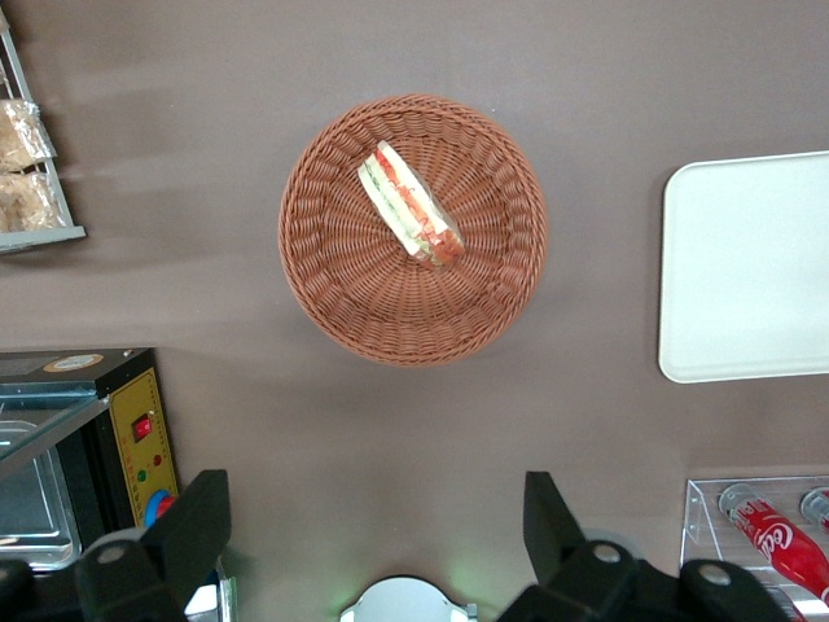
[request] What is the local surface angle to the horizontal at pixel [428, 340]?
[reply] 49°
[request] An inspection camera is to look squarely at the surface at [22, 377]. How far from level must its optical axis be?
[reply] 3°
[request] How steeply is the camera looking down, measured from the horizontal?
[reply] 76°
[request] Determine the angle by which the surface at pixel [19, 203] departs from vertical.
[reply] 74°
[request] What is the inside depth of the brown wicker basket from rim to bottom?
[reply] 0.045 meters
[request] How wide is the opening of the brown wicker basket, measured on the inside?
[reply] 0.274 meters
